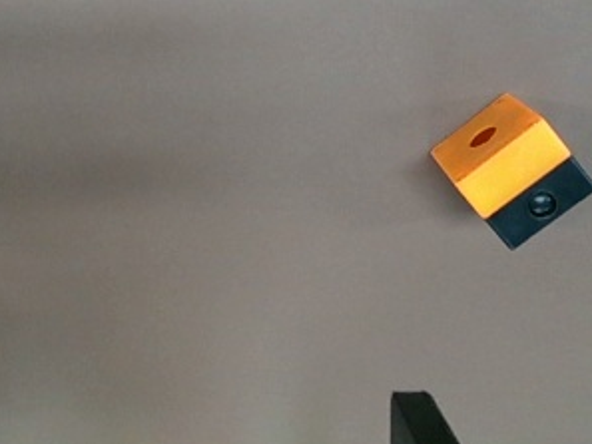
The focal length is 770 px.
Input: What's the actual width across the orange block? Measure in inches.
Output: 2.8in
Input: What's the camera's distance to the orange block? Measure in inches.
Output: 19.9in
